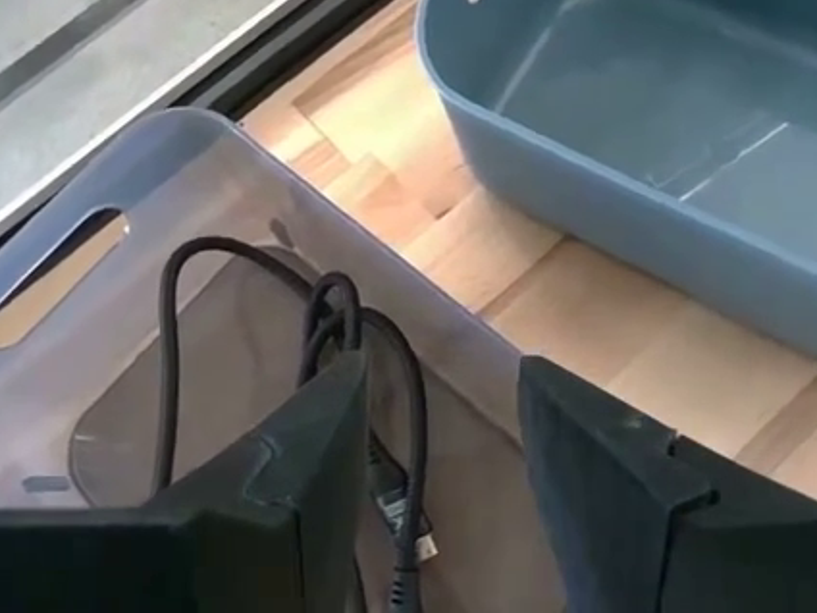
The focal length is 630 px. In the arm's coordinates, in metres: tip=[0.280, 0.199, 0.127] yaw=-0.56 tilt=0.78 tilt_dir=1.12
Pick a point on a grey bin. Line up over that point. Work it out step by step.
Grey bin: pixel (717, 76)
Spot straight below the gripper: (454, 470)
Error right in the image: about 0.114 m
Error up in the image: about 0.151 m
Image right, in the arm's axes = (cos(yaw), sin(yaw)) = (cos(-0.56), sin(-0.56)) = (0.847, -0.531)
Image up, in the arm's axes = (-sin(yaw), cos(yaw)) = (0.531, 0.847)
Move = error right * image right + error up * image up = 0.114 * (0.847, -0.531) + 0.151 * (0.531, 0.847) = (0.177, 0.067) m
Target = tip + move = (0.280, 0.199) + (0.177, 0.067) = (0.457, 0.266) m
Length of the move = sqrt(0.177^2 + 0.067^2) = 0.189 m
Already lined up (within 0.02 m)? 0.189 >= 0.02, so no
